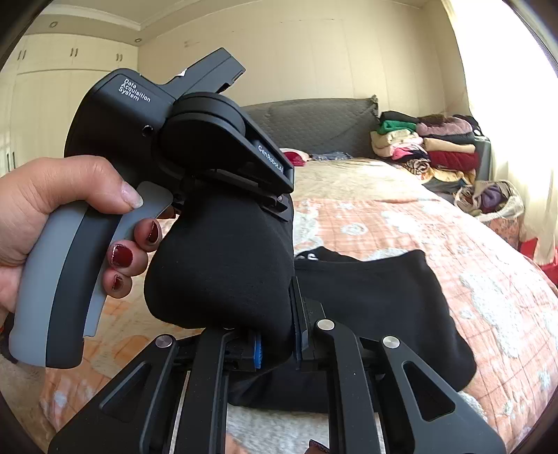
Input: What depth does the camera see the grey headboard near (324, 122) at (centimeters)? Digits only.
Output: 183.6
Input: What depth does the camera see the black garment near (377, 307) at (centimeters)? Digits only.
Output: 21.1
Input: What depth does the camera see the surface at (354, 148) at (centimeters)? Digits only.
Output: 184.0
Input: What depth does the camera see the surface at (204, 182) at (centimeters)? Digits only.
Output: 10.1
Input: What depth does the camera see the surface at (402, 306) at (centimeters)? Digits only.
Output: 20.3
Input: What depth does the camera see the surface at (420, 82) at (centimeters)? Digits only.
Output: 158.3
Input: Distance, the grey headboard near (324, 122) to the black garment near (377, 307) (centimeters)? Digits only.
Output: 199.3
